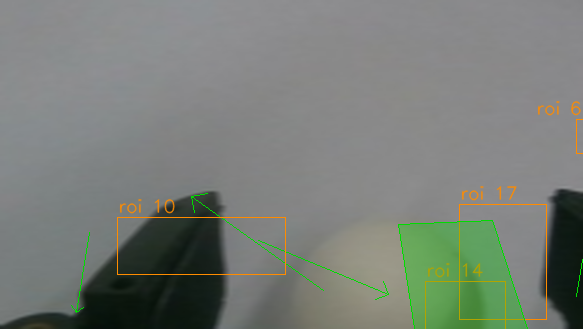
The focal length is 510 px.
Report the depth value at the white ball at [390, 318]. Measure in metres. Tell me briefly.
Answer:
It's roughly 0.091m from the lens.
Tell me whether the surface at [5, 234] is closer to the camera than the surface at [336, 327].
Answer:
No.
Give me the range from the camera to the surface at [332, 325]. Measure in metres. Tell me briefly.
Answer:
Roughly 0.096m.
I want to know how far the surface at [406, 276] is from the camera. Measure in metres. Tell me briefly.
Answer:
I'd estimate 0.093m.
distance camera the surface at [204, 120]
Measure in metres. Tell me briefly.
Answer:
0.168m or so.
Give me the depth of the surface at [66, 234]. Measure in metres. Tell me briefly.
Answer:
I'd estimate 0.141m.
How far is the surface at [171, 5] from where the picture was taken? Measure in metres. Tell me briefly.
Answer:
The camera is 0.205m from the surface at [171, 5].
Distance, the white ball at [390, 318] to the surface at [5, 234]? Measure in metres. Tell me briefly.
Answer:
It comes to 0.106m.
